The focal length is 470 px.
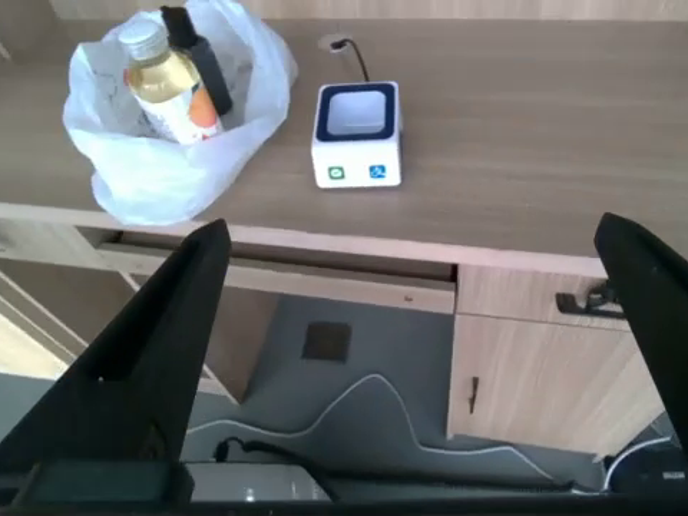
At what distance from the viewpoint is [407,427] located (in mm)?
1036

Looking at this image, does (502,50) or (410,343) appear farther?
(410,343)

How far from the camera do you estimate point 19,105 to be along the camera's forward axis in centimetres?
73.0

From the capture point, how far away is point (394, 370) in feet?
3.649

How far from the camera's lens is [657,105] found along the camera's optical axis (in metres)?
0.559

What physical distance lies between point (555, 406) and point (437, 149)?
1.709 feet

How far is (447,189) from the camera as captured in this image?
1.697 ft

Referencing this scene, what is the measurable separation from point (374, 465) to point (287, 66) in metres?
0.812

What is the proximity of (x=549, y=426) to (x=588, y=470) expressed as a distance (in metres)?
0.203

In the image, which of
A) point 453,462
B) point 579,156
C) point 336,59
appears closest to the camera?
point 579,156

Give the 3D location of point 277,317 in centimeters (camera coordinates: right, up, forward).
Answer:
(-17.3, -15.5, 123.8)

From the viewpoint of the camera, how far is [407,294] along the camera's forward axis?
22.71 inches

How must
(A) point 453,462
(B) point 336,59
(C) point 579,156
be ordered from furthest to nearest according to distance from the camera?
(A) point 453,462
(B) point 336,59
(C) point 579,156

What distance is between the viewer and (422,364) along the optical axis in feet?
3.645

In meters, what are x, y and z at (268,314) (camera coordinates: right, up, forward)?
(-0.197, -0.148, 1.250)

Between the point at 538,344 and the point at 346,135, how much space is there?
15.26 inches

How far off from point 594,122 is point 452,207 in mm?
228

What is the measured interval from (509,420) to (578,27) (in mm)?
696

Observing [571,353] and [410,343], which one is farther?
[410,343]

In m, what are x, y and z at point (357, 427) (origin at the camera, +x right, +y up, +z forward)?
(0.032, -0.382, 1.052)

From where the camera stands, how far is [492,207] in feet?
1.617

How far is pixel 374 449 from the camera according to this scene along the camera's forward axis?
1.022 metres

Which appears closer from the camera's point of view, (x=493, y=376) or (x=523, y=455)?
(x=493, y=376)
